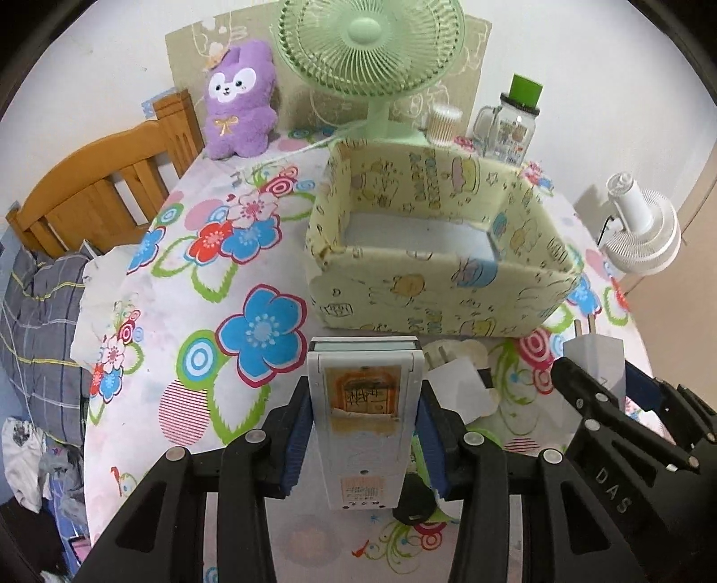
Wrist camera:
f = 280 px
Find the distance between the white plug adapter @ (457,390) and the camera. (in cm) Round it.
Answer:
The z-distance from the camera to the white plug adapter @ (457,390) is 18 cm.
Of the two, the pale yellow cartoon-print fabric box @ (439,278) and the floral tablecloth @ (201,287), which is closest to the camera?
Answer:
Measured from the camera, the closer of the pale yellow cartoon-print fabric box @ (439,278) and the floral tablecloth @ (201,287) is the pale yellow cartoon-print fabric box.
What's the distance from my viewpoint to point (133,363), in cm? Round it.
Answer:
Point (133,363) has a depth from the camera of 21 cm.
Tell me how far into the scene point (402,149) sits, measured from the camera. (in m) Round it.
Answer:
From the lens, point (402,149) is about 0.23 m away.
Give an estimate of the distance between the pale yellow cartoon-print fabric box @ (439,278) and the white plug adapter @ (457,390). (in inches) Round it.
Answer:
The 3D distance between the pale yellow cartoon-print fabric box @ (439,278) and the white plug adapter @ (457,390) comes to 3 in.
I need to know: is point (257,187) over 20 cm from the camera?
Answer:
Yep
